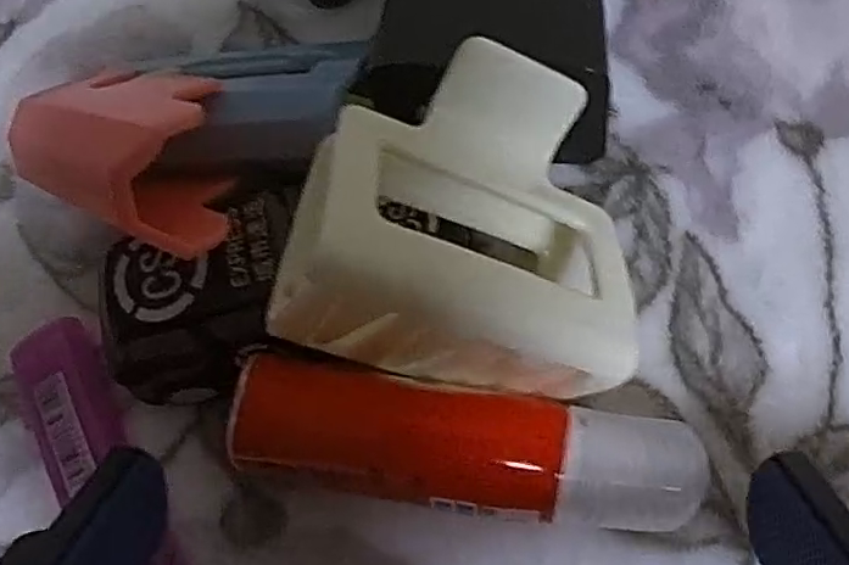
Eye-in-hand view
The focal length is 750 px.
Which side of the purple tube do I nudge, right or left, so it ends up farther from the middle of the image? right
Which side of centre, left or right, is the only one the purple tube is present in? left
When adding a border on one side to centre the black round case at (177, 308), which side gets the border, right or left? left
